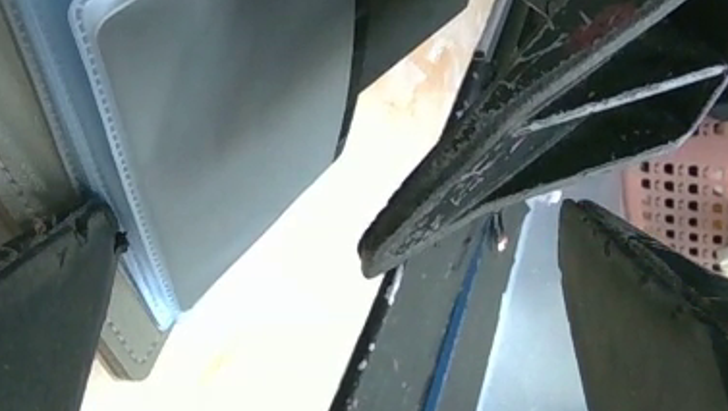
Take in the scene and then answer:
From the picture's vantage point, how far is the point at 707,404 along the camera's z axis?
3.70 inches

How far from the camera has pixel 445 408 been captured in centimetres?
35.3

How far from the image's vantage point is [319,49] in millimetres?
154

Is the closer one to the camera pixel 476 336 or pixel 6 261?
pixel 6 261

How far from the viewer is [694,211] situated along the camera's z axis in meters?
0.892

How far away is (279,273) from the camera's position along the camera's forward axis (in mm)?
226

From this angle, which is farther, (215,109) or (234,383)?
(234,383)

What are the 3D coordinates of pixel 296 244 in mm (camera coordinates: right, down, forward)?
(-19, 10, 234)

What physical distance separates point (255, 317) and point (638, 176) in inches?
29.91

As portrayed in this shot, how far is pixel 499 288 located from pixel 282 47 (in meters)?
0.297

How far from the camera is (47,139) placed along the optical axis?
0.130 meters

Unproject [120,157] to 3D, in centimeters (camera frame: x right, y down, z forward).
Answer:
(-3.9, -0.8, 13.1)

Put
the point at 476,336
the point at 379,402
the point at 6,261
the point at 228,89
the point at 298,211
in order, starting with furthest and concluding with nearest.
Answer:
1. the point at 476,336
2. the point at 379,402
3. the point at 298,211
4. the point at 228,89
5. the point at 6,261

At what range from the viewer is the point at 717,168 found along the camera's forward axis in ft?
2.821

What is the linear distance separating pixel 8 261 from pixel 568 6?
0.092 metres

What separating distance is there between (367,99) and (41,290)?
0.168m

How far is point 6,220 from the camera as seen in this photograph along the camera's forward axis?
5.28 inches
